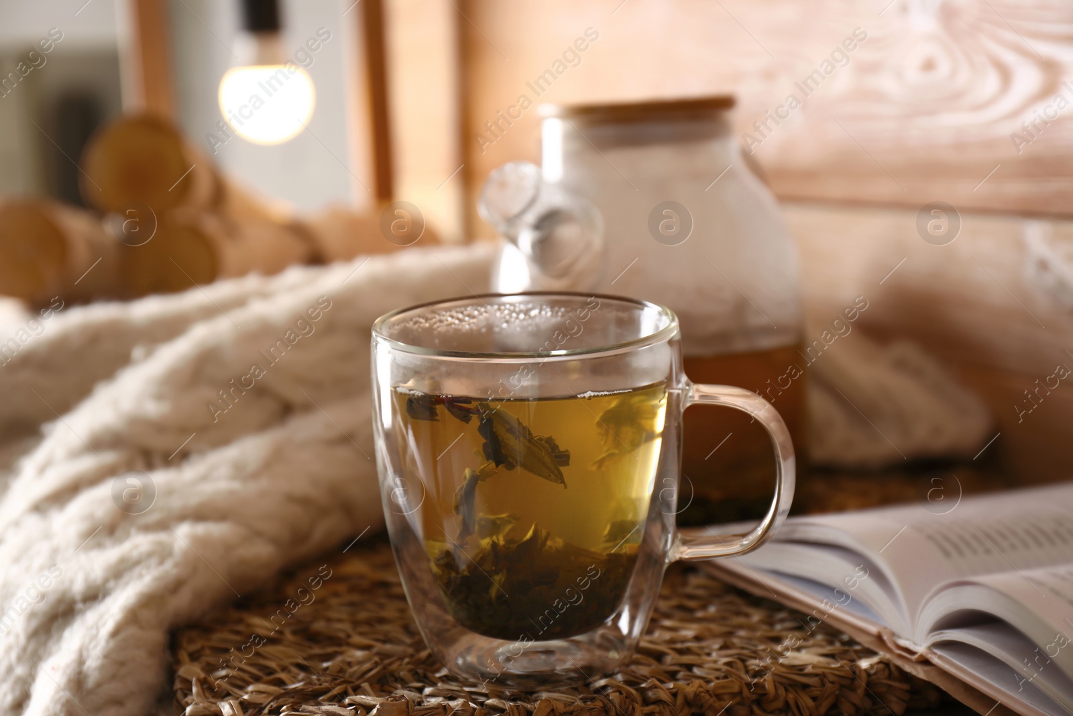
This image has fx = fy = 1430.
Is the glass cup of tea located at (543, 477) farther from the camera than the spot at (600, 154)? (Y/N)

N

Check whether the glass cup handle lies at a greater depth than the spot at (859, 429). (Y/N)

N

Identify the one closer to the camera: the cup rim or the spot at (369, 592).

the cup rim

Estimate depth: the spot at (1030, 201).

0.573 m

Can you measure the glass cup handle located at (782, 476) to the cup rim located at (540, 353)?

0.086 m

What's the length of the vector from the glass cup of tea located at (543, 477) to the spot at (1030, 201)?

0.278 m

